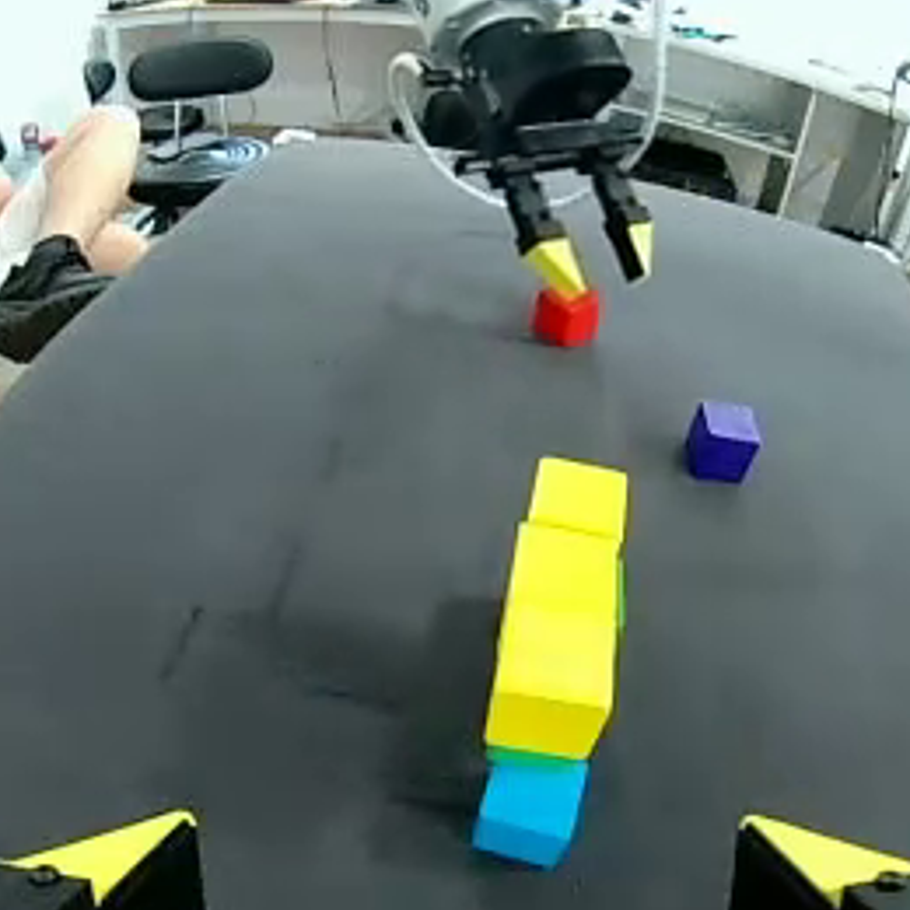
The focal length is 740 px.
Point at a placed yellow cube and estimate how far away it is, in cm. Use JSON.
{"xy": [565, 568], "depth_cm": 21.7}
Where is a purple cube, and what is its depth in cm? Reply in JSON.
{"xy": [722, 439], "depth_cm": 36.5}
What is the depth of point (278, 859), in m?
0.235
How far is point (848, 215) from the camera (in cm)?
247.0
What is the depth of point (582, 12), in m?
2.074
